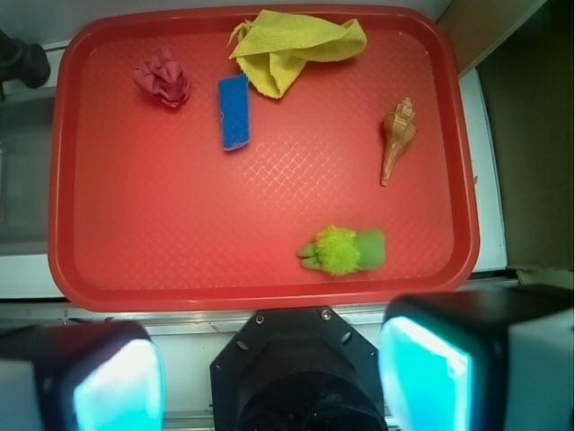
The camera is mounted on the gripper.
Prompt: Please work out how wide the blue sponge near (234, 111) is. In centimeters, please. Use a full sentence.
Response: The blue sponge near (234, 111) measures 2.6 centimeters across.

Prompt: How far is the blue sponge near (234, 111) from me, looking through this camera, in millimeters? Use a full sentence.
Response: The blue sponge near (234, 111) sits 274 millimeters from the camera.

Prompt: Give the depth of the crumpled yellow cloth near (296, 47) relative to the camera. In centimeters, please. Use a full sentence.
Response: The crumpled yellow cloth near (296, 47) sits 25.8 centimeters from the camera.

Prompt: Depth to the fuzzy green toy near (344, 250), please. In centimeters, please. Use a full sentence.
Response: Measured from the camera, the fuzzy green toy near (344, 250) is 25.3 centimeters away.

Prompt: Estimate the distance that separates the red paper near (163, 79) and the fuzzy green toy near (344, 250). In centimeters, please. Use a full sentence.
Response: The fuzzy green toy near (344, 250) lies at a distance from the red paper near (163, 79) of about 22.3 centimeters.

